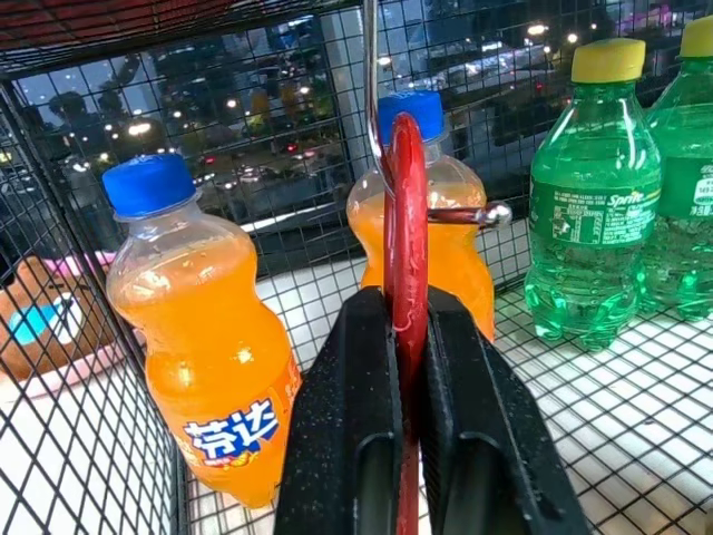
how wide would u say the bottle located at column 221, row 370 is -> 5.5 centimetres
